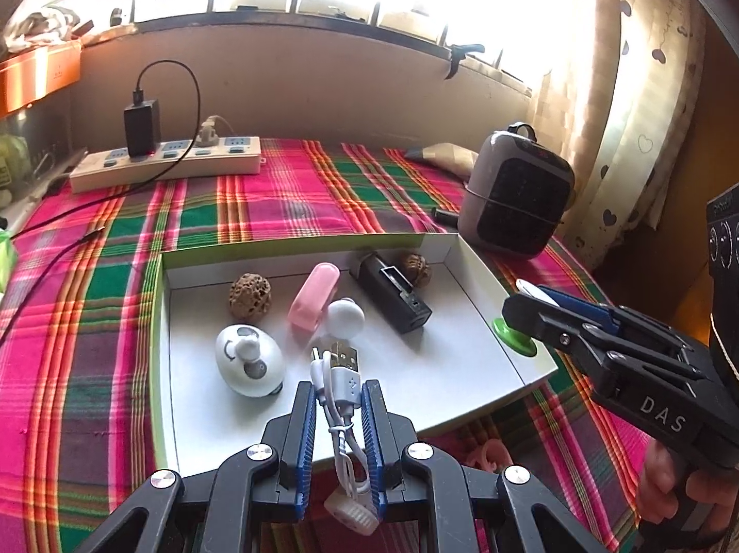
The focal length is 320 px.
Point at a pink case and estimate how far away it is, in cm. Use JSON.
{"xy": [317, 290], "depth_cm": 20.0}
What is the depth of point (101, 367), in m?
0.158
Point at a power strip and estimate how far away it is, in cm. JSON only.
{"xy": [237, 155], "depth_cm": 32.6}
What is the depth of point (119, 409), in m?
0.145
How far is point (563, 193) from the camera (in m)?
0.253
